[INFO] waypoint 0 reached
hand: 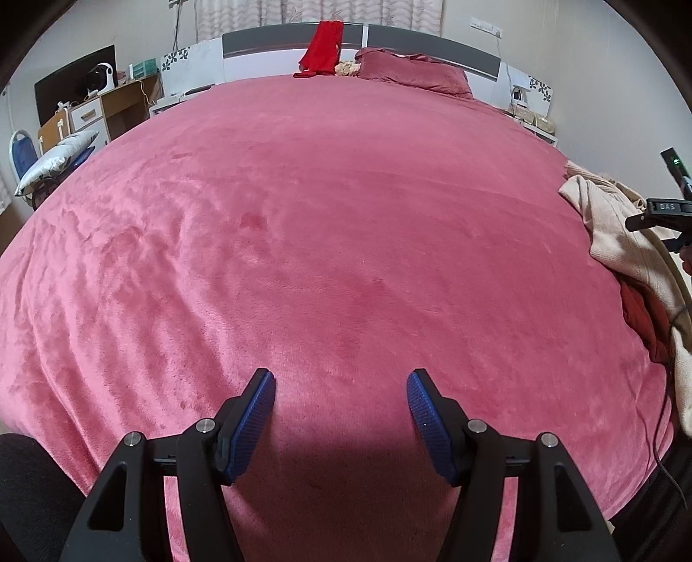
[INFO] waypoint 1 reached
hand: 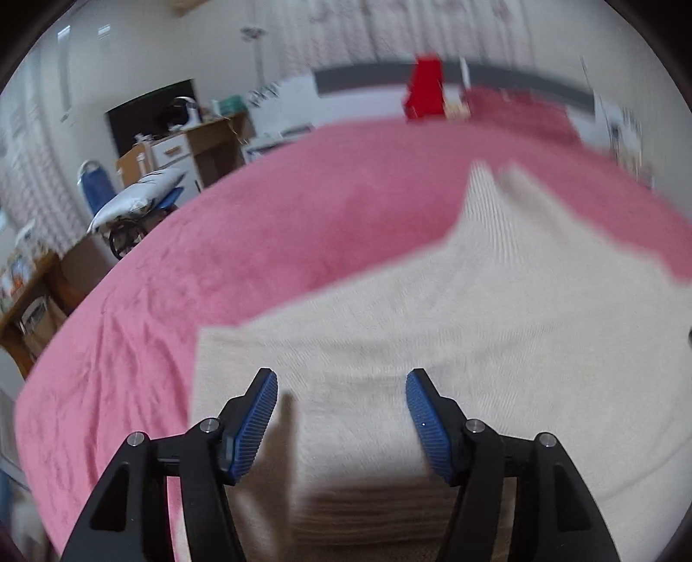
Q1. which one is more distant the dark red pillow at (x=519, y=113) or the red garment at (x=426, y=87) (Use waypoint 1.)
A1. Out of the dark red pillow at (x=519, y=113) and the red garment at (x=426, y=87), the one further from the camera is the red garment.

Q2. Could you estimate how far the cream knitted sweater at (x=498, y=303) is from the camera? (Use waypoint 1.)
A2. Looking through the camera, the cream knitted sweater at (x=498, y=303) is about 14.9 cm away.

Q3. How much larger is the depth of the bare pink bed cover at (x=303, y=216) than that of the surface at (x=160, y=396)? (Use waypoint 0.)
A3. The additional distance from the camera to the bare pink bed cover at (x=303, y=216), beyond the surface at (x=160, y=396), is 8.5 cm.

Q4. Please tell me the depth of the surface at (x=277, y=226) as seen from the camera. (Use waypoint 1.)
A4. From where the picture was taken, the surface at (x=277, y=226) is about 29.5 cm away.

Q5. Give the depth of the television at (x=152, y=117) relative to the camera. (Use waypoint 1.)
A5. The camera sees the television at (x=152, y=117) at a depth of 118.7 cm.

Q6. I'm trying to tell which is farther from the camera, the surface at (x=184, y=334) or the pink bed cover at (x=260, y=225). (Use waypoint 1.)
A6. Comparing how far the surface at (x=184, y=334) and the pink bed cover at (x=260, y=225) are from the camera, the farther is the pink bed cover at (x=260, y=225).

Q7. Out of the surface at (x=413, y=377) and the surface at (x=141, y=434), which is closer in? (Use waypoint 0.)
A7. Of the surface at (x=413, y=377) and the surface at (x=141, y=434), the one in front from the camera's view is the surface at (x=141, y=434).

